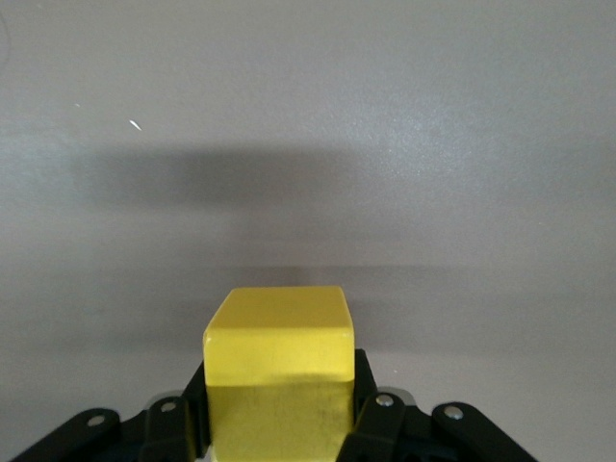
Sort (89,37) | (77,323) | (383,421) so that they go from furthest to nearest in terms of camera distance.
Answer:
(77,323) > (89,37) > (383,421)

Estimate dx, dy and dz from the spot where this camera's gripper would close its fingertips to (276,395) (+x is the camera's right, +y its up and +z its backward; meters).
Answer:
(0.000, 0.008, 0.046)

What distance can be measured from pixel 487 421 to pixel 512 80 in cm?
16.3

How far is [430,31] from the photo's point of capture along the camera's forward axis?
18.3 cm

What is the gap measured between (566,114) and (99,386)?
0.302m

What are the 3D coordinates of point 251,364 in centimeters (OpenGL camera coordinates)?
(-1.8, -4.1, -11.7)

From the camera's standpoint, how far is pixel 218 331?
0.117 meters

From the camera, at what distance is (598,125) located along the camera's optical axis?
0.189 metres

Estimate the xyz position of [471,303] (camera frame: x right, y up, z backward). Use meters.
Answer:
(0.090, -0.040, -0.208)

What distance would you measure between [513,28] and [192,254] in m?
0.202

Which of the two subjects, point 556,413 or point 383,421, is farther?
point 556,413

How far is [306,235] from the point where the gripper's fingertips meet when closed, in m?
0.071

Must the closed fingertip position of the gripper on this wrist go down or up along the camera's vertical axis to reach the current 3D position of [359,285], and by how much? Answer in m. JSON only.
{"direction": "up", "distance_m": 0.030}

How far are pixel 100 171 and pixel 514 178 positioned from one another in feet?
0.726

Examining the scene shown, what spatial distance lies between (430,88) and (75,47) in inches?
7.20

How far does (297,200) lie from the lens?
20.0 centimetres

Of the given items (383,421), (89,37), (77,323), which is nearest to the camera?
(383,421)

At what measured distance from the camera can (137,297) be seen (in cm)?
21.2

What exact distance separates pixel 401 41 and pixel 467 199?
0.087 meters

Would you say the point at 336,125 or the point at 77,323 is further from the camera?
the point at 77,323

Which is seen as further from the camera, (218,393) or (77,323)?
(77,323)

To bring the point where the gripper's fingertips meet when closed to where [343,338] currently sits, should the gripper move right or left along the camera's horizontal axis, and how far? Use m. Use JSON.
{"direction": "right", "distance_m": 0.021}

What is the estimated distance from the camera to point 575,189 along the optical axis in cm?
19.5

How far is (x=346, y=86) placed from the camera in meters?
0.189

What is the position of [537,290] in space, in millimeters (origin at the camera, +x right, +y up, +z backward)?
(126, -32, -205)

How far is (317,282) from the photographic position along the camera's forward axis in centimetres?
20.8

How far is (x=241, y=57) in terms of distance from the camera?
0.617 feet
